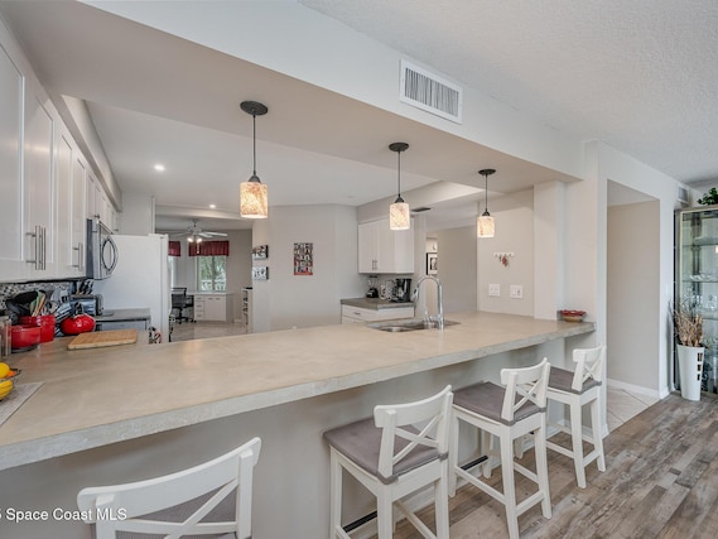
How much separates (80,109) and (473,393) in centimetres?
297

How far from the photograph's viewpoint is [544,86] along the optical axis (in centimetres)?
206

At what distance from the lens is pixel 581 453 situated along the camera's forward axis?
7.27 feet

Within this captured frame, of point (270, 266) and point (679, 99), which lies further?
point (270, 266)

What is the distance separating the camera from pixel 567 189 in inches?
118

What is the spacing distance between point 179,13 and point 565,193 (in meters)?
3.06

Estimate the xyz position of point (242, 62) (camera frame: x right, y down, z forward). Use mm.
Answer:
(-440, -784, 1295)

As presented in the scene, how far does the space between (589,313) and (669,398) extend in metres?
2.11

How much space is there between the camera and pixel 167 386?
46.2 inches

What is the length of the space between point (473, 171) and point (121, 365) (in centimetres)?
251

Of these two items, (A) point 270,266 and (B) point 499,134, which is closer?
(B) point 499,134

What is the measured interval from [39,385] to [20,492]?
0.32 metres

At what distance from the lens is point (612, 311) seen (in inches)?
167

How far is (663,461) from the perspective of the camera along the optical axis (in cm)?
256

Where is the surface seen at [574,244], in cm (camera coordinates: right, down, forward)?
(186, -22, 295)

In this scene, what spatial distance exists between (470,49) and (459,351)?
153 cm

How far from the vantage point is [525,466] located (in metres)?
2.49

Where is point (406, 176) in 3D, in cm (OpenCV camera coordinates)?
(55, -108, 396)

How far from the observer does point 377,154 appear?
7.59ft

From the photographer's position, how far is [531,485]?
2270 mm

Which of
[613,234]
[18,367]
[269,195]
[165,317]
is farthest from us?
[269,195]

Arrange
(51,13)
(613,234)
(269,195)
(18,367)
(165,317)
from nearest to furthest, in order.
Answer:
(51,13)
(18,367)
(165,317)
(613,234)
(269,195)

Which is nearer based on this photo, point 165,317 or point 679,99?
point 679,99
